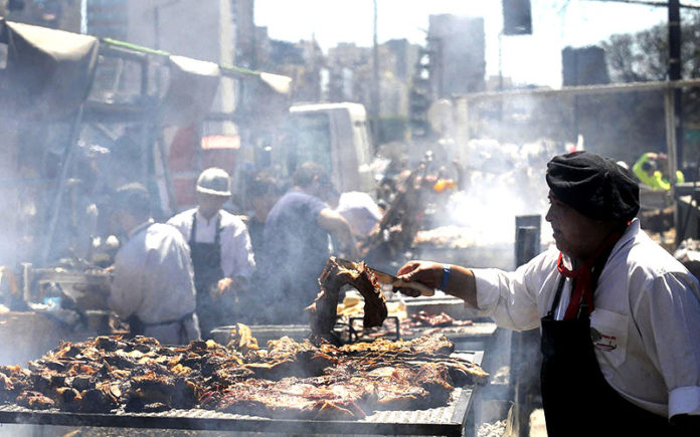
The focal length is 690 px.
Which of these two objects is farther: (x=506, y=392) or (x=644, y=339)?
(x=506, y=392)

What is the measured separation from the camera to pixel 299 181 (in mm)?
7449

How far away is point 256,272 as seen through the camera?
295 inches

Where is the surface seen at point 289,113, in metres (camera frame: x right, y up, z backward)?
(-1.10, 1.92, -12.46)

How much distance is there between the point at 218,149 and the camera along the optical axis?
456 inches

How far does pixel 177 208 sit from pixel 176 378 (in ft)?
20.8

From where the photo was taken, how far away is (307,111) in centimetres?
1391

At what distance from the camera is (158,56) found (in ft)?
29.4

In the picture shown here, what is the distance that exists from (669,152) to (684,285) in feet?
41.7

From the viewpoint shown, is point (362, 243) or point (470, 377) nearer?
point (470, 377)

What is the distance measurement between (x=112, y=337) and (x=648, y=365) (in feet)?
12.0

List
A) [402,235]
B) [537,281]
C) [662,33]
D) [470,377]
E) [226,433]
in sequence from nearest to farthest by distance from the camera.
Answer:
1. [537,281]
2. [470,377]
3. [226,433]
4. [402,235]
5. [662,33]

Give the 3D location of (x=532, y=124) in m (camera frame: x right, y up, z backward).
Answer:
(7.09, 3.67, -26.67)

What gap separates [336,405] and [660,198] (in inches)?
528

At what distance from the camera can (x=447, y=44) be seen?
106 feet

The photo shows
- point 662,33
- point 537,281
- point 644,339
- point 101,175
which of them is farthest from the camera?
point 662,33

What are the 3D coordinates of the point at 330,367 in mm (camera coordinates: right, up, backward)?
(-118, -896, -4133)

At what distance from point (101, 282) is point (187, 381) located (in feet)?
10.2

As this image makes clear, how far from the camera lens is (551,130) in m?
27.9

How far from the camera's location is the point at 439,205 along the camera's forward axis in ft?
47.3

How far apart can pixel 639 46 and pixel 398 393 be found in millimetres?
31713

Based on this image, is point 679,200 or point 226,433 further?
point 679,200

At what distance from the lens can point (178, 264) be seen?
5.92m
